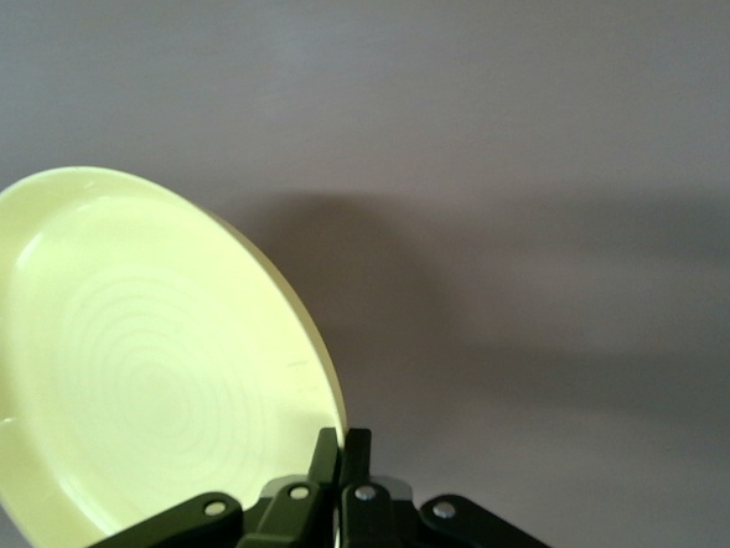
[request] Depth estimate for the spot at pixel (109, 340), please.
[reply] 0.200 m
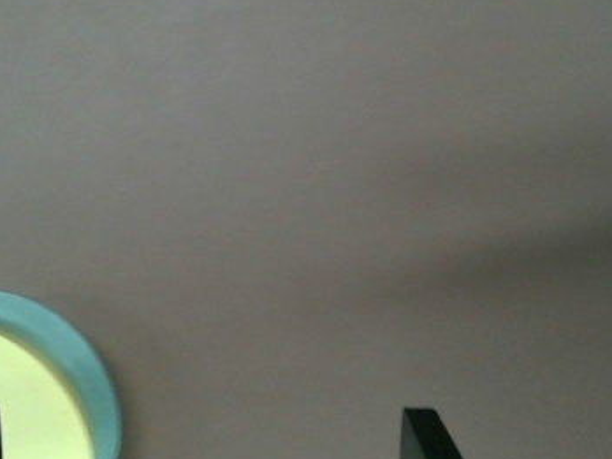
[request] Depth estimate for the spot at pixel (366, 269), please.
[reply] 0.421 m
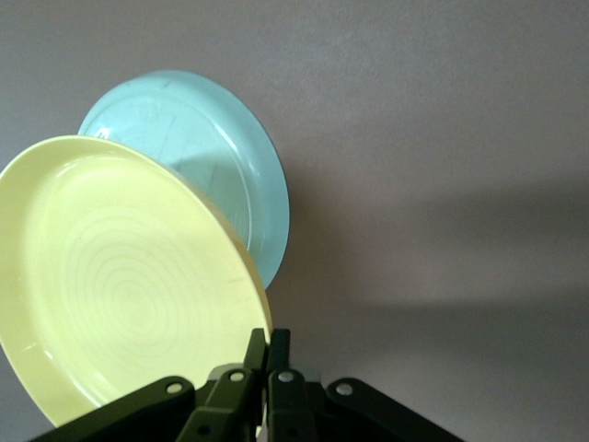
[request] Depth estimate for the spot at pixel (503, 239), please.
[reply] 0.185 m
